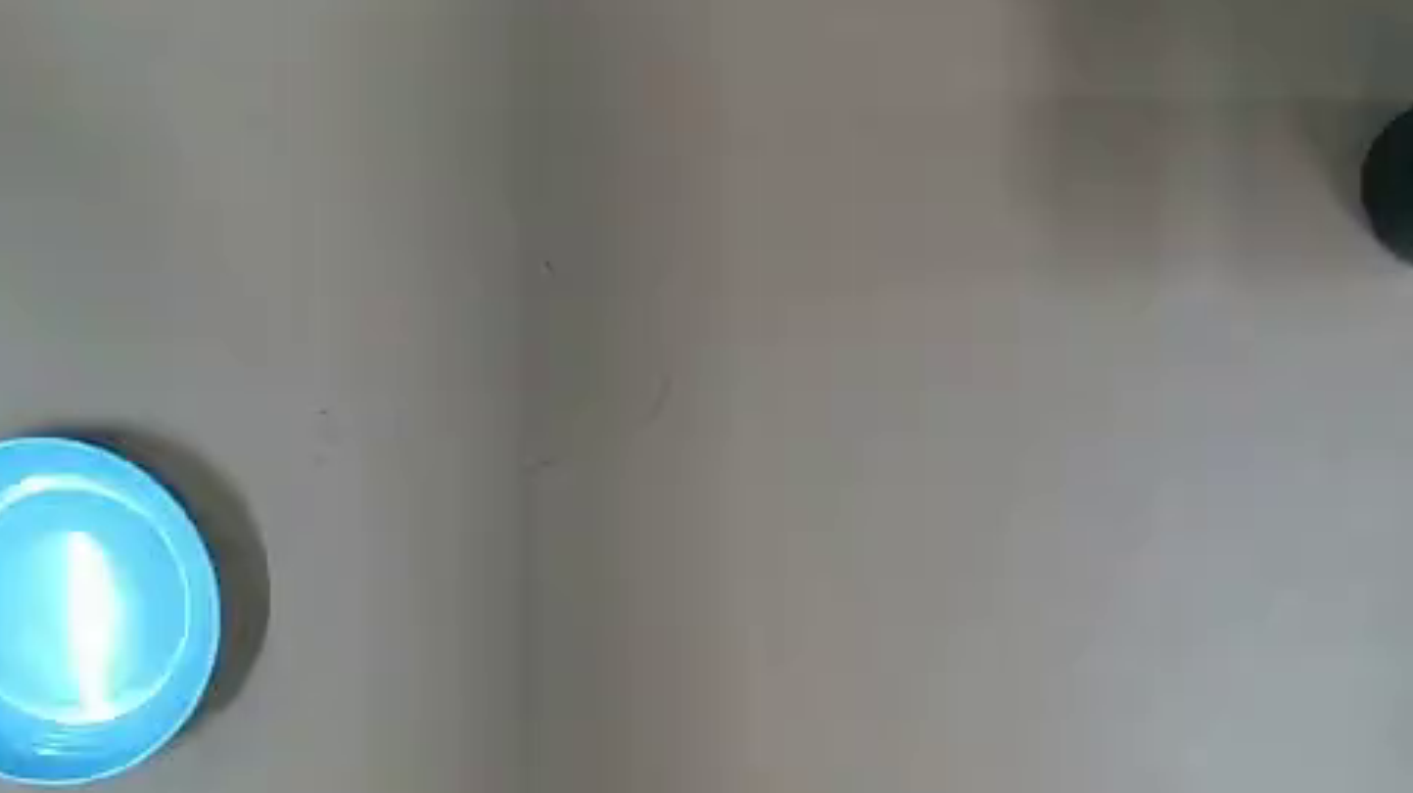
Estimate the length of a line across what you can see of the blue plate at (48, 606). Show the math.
Actual size ≈ 19.9 cm
Edges: (47, 439), (47, 782)
Apparent size = 782 - 439 = 343 px
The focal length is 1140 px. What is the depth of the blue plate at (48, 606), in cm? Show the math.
Depth = focal length * actual size / apparent size = 1140 * 19.9 / 343 = 66.1 cm
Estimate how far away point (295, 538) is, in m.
0.656
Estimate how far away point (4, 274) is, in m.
0.650
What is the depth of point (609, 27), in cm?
63.3
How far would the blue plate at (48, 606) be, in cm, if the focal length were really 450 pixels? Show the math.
Depth = focal length * actual size / apparent size = 450 * 19.9 / 343 = 26.1 cm
